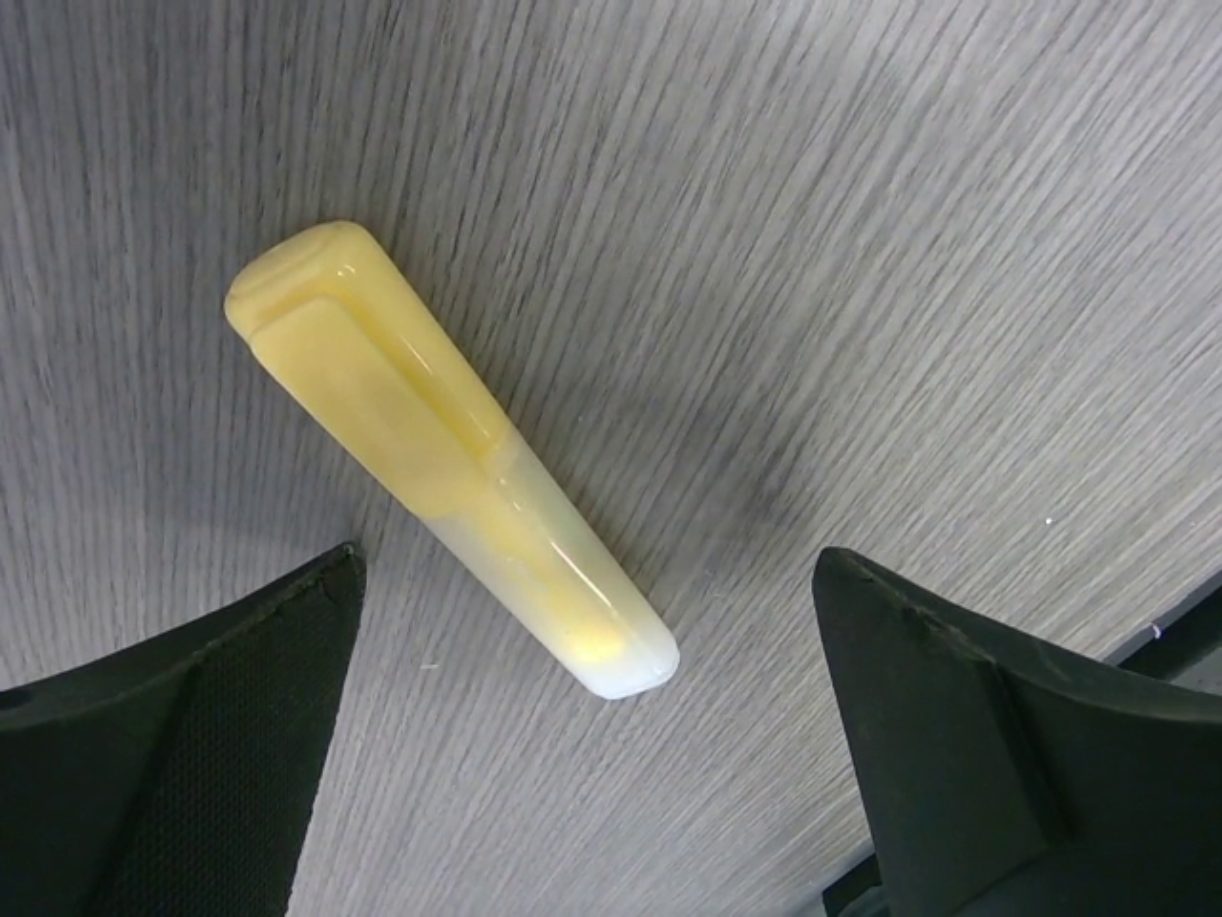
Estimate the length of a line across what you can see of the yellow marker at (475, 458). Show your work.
Actual span: about 2.1 cm
Endpoints: (409, 509), (515, 428)
Apparent span = sqrt((515 - 409)^2 + (509 - 428)^2) = 133 px
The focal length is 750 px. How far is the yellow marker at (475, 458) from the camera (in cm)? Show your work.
Distance from the camera = focal length * actual span / apparent span = 750 * 2.1 / 133 = 11.8 cm
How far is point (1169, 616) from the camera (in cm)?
19.3
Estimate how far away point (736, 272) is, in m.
0.117
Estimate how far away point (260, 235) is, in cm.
10.6
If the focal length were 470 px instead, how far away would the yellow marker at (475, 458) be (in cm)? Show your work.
Distance from the camera = focal length * actual span / apparent span = 470 * 2.1 / 133 = 7.4 cm
